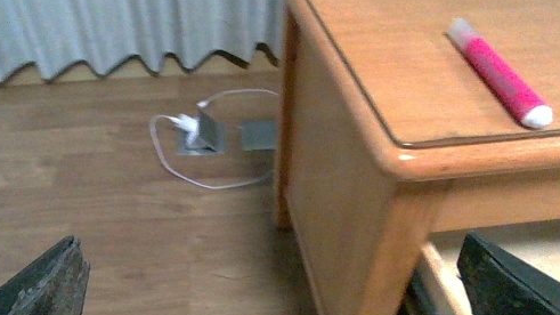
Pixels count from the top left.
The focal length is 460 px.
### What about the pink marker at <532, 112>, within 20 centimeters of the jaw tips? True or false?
False

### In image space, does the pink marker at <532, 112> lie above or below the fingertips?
Above

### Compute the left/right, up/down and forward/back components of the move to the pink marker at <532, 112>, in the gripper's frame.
Right 18.3 centimeters / down 4.6 centimeters / forward 18.2 centimeters

